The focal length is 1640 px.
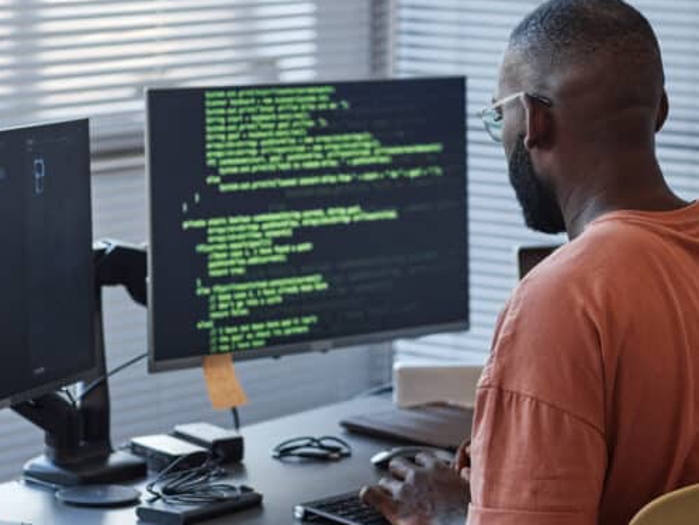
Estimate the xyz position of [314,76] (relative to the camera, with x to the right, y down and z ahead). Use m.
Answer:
(-0.08, -0.43, 3.81)

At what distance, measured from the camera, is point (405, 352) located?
394 cm

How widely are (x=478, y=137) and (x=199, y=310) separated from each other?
134 centimetres

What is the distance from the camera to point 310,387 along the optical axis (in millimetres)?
3847

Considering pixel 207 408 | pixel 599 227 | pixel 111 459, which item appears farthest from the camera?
pixel 207 408

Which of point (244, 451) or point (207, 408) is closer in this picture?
point (244, 451)

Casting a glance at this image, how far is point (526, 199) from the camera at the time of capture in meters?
2.14

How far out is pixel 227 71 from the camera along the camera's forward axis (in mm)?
3608

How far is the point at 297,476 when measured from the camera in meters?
2.50

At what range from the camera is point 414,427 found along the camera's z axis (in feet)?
8.93

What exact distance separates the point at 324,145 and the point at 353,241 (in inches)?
6.7

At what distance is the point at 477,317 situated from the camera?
377cm

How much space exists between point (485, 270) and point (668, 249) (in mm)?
1842

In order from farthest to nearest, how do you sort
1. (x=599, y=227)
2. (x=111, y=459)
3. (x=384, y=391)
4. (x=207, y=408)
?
(x=207, y=408)
(x=384, y=391)
(x=111, y=459)
(x=599, y=227)

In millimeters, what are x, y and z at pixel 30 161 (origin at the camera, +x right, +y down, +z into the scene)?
(-448, -142, 2301)

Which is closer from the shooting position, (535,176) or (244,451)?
(535,176)

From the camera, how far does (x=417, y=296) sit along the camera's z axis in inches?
111

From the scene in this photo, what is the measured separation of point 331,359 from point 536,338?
2.07 m

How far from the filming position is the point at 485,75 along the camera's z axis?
12.3 ft

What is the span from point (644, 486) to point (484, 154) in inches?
75.4

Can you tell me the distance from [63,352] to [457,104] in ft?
2.72

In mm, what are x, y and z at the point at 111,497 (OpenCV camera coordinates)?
(-342, 338, 2367)

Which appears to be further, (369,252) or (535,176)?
(369,252)
